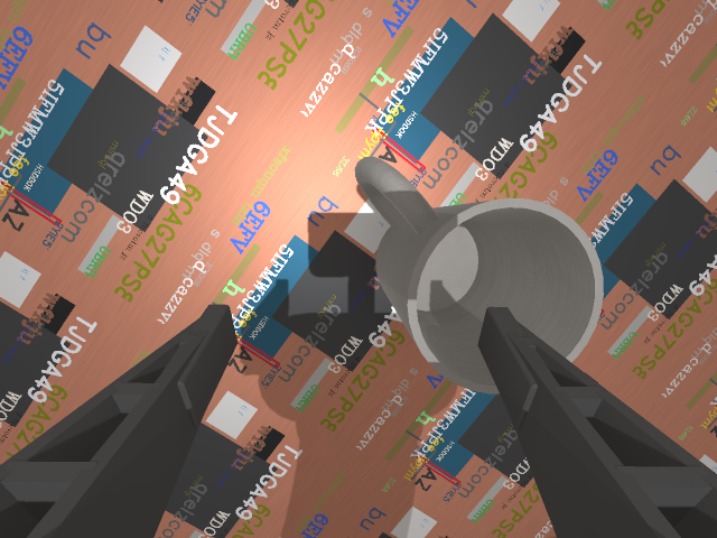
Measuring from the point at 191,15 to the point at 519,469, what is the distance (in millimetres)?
354

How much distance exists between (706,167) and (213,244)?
313 mm

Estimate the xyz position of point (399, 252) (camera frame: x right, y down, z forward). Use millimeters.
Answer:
(17, -7, 137)

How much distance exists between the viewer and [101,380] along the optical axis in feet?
0.68

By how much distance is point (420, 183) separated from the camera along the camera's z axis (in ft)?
0.66

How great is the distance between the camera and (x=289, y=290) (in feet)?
0.67

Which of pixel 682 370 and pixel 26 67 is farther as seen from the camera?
pixel 682 370

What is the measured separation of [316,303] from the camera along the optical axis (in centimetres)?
20.8

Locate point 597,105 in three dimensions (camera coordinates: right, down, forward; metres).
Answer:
(0.145, -0.099, 0.199)

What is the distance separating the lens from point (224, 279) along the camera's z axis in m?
0.20

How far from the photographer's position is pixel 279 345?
21.0cm

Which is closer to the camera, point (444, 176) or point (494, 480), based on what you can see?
point (444, 176)

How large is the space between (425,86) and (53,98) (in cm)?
21.0

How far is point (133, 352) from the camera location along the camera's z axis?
0.21 meters

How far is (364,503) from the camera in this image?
23.1 centimetres

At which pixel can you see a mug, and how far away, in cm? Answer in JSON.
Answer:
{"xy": [481, 272], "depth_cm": 20.0}

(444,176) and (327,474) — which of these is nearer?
(444,176)

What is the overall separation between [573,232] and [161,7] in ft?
0.76
